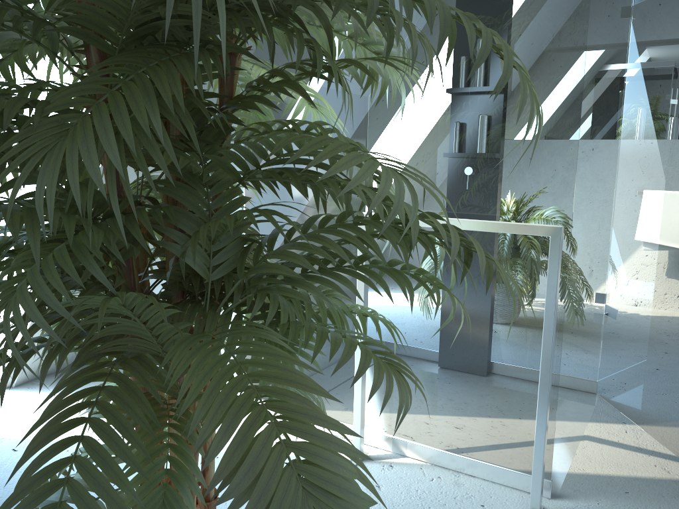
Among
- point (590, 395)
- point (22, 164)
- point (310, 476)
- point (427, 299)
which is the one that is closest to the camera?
point (310, 476)

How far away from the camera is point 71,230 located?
0.62 meters

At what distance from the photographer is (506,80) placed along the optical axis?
69cm

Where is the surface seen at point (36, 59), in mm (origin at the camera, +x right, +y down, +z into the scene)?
(-486, -312, 942)

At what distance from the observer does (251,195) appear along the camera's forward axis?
7.52ft

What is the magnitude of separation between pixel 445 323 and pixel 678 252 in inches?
62.2

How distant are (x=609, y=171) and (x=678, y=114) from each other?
0.45 metres

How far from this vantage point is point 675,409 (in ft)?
6.98

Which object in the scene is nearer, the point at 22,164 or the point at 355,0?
the point at 22,164

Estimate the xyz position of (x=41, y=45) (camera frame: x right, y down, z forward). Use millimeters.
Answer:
(-364, -256, 718)

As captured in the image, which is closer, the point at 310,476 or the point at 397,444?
the point at 310,476

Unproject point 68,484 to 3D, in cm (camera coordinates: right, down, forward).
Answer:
(-30, 25, 65)

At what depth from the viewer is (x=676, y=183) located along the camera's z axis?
2130 millimetres

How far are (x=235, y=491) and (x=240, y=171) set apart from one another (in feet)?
1.74

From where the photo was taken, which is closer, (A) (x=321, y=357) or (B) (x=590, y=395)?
(A) (x=321, y=357)

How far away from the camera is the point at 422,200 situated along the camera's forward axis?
1.93 m

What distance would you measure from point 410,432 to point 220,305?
143cm

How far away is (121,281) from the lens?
767 mm

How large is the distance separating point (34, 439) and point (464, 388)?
1471 millimetres

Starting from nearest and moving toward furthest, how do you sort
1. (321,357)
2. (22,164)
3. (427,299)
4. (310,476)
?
(310,476) → (22,164) → (427,299) → (321,357)

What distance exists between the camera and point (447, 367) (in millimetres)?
1955

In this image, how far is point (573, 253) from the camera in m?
2.66

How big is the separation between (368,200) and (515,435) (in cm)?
133
